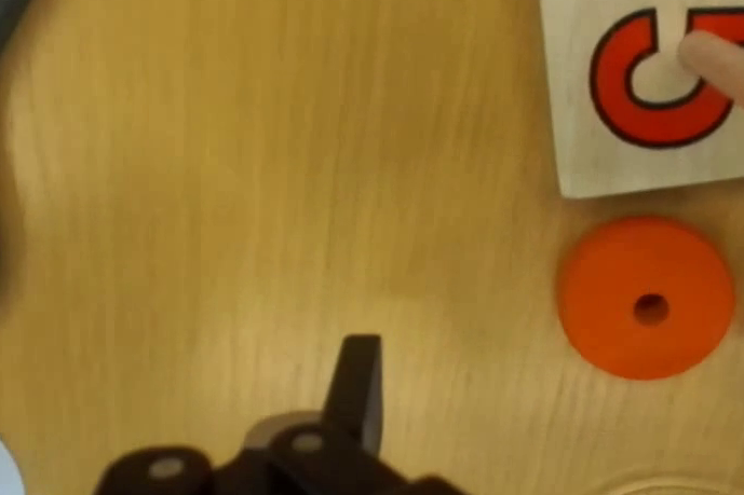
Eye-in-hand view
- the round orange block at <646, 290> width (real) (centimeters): 3.6
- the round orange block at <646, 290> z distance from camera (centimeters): 16.3
